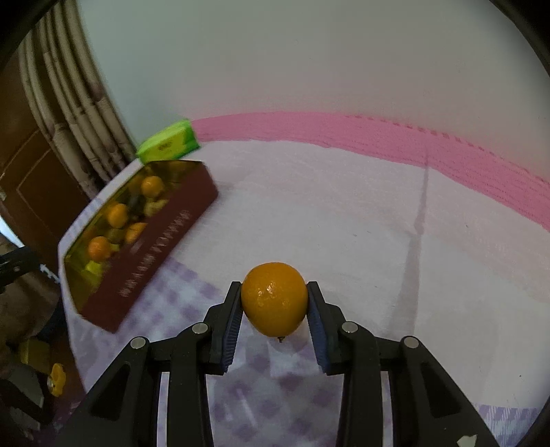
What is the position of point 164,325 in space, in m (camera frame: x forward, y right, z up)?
(0.163, -0.099, -0.084)

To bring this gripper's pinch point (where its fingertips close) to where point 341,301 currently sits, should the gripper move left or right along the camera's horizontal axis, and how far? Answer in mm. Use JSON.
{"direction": "right", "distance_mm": 50}

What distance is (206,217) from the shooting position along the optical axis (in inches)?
9.67

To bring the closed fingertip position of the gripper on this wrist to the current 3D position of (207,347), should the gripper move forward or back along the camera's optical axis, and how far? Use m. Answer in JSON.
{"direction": "back", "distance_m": 0.058}

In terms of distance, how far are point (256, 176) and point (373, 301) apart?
8.32 inches

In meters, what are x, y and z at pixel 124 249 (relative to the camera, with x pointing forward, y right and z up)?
(0.171, -0.145, -0.015)

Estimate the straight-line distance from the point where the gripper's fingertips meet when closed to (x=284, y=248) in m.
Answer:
0.067

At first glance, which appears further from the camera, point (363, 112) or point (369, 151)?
point (363, 112)

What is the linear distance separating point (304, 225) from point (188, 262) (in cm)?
12.4

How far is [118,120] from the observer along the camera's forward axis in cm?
86.9

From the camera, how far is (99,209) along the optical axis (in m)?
0.261

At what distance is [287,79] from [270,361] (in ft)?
1.583

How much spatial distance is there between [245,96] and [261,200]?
0.377 m

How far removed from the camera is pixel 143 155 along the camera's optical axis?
0.361 metres

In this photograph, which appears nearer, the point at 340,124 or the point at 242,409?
the point at 242,409

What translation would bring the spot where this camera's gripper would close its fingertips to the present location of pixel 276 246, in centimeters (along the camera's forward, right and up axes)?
(6.6, 0.2, 2.5)

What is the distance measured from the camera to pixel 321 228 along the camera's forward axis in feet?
0.645

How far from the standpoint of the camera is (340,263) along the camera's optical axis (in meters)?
0.169

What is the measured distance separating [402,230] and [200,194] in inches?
8.83

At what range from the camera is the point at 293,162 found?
0.926ft

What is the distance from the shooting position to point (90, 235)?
0.834 ft

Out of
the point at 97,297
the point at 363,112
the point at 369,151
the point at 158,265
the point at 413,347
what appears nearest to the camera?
the point at 413,347

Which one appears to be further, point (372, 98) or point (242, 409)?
point (372, 98)

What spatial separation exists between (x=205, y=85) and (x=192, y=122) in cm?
14.9

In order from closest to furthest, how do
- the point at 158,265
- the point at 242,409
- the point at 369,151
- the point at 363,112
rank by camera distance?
the point at 242,409
the point at 158,265
the point at 369,151
the point at 363,112

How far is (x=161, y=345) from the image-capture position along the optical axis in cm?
7.0

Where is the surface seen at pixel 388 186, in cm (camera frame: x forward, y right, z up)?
(21.3, 13.3, 5.4)
